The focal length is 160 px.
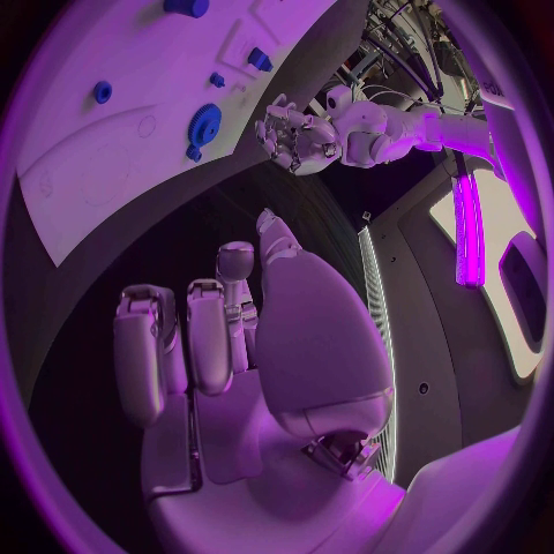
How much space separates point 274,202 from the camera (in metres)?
1.067

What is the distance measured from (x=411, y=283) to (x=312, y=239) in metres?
1.273

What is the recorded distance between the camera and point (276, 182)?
120.7 centimetres

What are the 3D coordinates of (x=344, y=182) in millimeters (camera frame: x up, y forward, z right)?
(1391, 2482, 1328)

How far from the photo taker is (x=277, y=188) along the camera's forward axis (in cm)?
118.6

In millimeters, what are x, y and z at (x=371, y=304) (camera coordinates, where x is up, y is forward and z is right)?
(-265, 1695, 1227)

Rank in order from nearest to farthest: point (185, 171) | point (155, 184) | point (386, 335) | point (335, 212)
point (155, 184) → point (185, 171) → point (386, 335) → point (335, 212)

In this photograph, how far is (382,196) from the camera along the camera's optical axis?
7.648 feet

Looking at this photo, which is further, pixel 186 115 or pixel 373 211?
pixel 373 211

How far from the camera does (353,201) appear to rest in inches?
101.14

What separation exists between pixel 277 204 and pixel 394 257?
1.757 meters

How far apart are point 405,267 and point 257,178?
1.875 meters

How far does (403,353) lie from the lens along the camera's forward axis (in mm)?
1070

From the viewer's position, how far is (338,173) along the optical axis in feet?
8.004

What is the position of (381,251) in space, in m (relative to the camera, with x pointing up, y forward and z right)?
(0.322, 2.016, 1.662)

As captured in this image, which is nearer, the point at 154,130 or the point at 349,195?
the point at 154,130

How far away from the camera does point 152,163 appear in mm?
152

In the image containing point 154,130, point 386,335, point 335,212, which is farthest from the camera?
point 335,212

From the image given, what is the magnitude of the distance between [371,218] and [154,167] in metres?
3.307

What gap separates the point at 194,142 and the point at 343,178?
116.82 inches

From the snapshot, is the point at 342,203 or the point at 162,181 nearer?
the point at 162,181

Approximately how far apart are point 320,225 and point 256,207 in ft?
2.894

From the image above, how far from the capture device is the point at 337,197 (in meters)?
2.646
